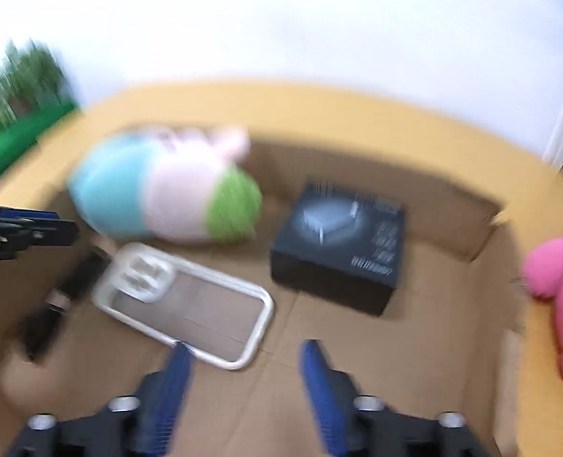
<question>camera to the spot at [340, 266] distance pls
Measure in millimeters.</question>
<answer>About 210 mm.</answer>
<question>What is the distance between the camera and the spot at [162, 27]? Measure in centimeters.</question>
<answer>About 67.0 cm.</answer>
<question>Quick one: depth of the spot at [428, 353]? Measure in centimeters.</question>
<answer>About 20.5 cm.</answer>
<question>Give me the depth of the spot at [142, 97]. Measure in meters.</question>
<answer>About 0.703 m.</answer>
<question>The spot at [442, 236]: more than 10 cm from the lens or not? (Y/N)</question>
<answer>Y.</answer>
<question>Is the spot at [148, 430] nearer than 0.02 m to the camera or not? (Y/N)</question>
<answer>N.</answer>
